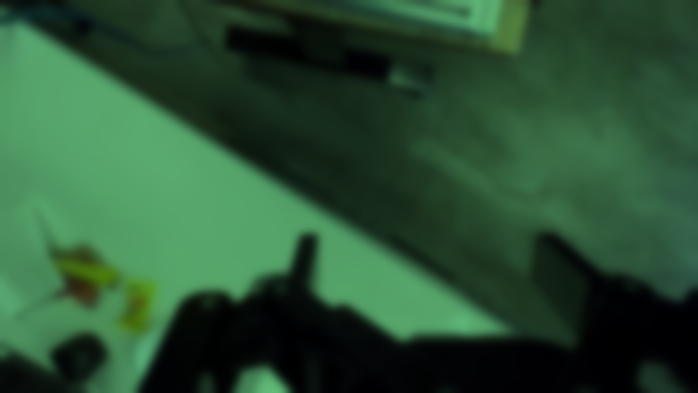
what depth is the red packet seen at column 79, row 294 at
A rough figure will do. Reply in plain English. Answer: The red packet seen at column 79, row 294 is at a depth of 21 inches.
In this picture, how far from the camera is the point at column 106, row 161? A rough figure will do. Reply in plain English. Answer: In camera coordinates, the point at column 106, row 161 has a depth of 20 inches.
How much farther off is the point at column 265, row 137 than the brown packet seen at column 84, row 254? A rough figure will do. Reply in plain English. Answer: Compared with the brown packet seen at column 84, row 254, the point at column 265, row 137 is farther from the lens by 33 inches.
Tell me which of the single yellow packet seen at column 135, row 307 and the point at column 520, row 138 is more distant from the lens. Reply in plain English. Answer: Looking at the single yellow packet seen at column 135, row 307 and the point at column 520, row 138, the one further back is the point at column 520, row 138.
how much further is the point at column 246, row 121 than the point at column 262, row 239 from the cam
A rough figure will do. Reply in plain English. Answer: The offset in depth of the point at column 246, row 121 relative to the point at column 262, row 239 is 32 inches.
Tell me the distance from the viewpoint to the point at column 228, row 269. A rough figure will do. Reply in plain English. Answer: The point at column 228, row 269 appears at a camera distance of 21 inches.
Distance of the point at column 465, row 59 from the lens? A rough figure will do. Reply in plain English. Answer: Looking through the camera, the point at column 465, row 59 is about 52 inches away.
